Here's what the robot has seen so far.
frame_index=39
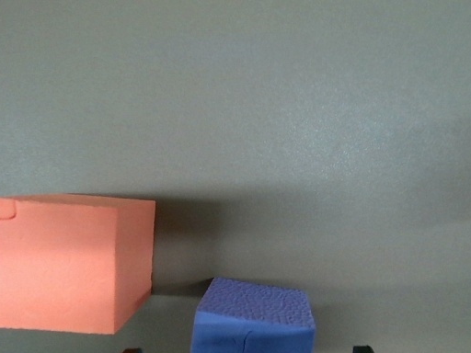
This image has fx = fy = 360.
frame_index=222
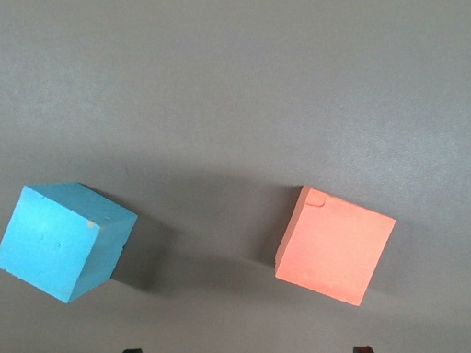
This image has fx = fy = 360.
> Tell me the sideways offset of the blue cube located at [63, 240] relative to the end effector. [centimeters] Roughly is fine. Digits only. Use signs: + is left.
13
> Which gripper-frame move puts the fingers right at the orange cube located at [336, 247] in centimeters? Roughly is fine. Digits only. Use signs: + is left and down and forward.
-5, -4, 7
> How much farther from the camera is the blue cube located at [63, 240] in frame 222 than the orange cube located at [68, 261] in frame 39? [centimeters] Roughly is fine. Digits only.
7
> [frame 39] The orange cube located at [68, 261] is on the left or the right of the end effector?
left
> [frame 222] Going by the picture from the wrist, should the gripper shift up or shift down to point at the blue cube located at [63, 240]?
up
